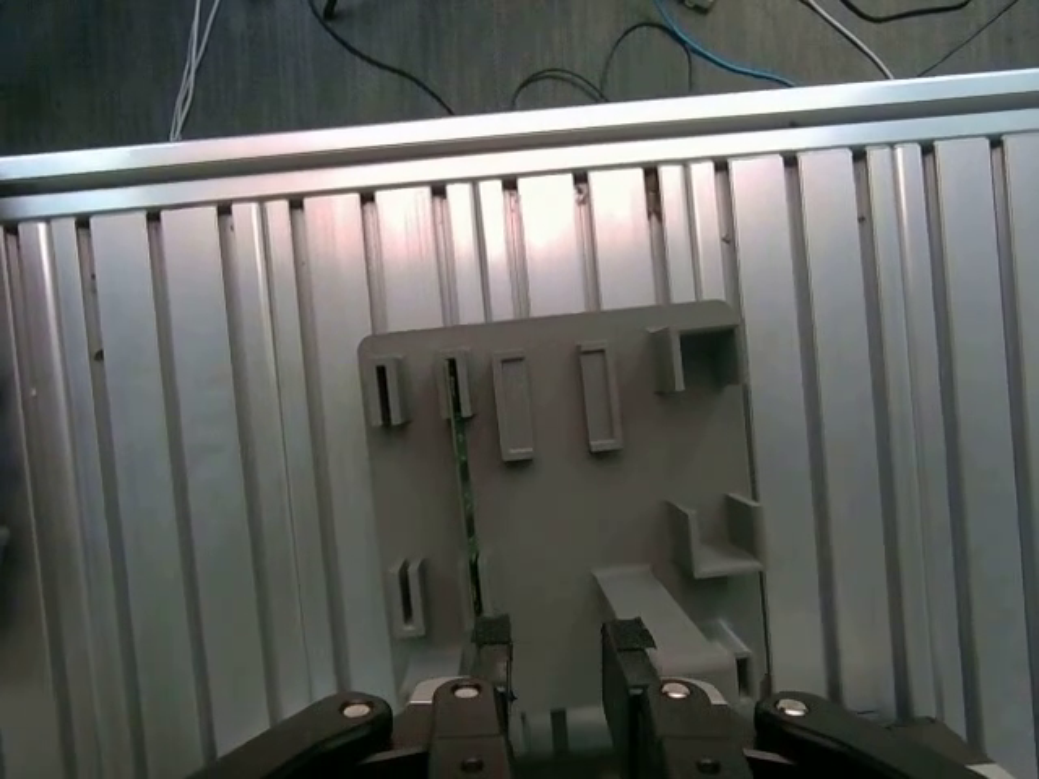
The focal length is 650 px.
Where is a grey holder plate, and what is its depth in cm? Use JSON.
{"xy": [552, 534], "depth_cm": 35.4}
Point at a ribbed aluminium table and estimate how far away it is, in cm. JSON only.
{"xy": [195, 486], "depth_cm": 35.7}
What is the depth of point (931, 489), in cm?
36.4
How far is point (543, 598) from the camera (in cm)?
35.5
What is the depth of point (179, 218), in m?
0.356
